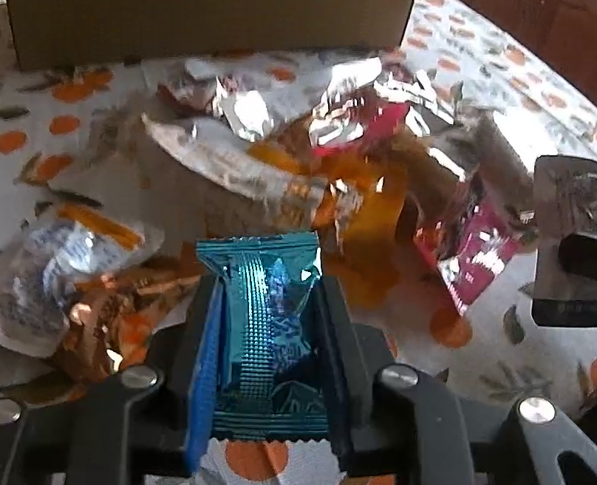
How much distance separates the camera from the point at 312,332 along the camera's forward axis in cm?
11.5

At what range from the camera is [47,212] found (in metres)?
0.184

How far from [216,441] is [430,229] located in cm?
12.3

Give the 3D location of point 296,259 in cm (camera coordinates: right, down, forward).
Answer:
(-0.1, 0.5, 13.0)

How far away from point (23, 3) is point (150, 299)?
210mm

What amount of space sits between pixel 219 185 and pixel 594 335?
7.69 inches

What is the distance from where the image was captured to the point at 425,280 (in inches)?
7.88

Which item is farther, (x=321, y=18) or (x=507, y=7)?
(x=507, y=7)

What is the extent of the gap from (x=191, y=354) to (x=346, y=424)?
0.107ft

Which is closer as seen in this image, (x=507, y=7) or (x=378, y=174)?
(x=378, y=174)

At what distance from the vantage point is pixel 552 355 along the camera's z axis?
18.1cm

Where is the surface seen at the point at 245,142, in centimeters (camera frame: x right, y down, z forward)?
(-2.4, -4.6, 20.5)

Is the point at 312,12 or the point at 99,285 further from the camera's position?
the point at 312,12

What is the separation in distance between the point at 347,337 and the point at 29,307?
0.379 feet

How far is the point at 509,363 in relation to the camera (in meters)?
0.176

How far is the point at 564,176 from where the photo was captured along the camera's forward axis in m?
0.191

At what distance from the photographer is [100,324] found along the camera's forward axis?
146 millimetres

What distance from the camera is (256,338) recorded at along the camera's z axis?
0.369 ft

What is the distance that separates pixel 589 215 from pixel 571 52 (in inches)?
54.64

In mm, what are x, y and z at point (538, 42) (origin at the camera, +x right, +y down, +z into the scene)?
(843, -651, 1294)

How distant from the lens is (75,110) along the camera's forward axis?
237mm

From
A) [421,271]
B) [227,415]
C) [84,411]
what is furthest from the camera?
[421,271]

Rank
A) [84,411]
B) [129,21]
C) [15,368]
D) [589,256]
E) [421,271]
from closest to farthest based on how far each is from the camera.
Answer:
[84,411]
[15,368]
[589,256]
[421,271]
[129,21]
